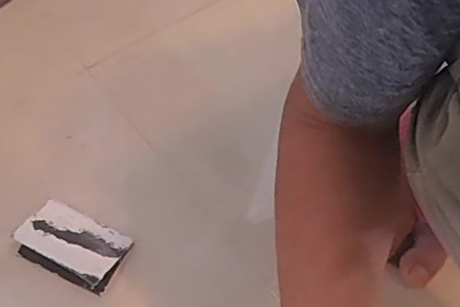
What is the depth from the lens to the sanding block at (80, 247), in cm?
48.2
